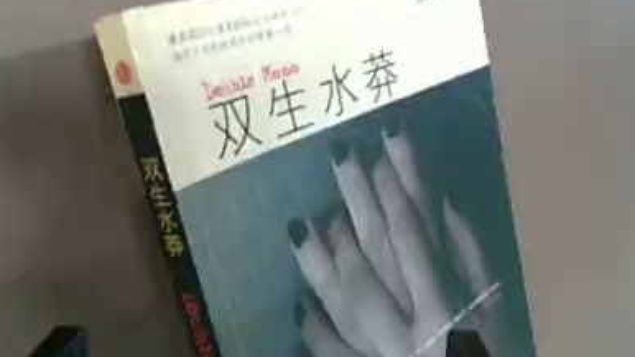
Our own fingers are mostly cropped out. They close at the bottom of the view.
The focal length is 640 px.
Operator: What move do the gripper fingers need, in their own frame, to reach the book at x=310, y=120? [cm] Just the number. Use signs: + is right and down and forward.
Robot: (0.9, -4.8, 6.1)
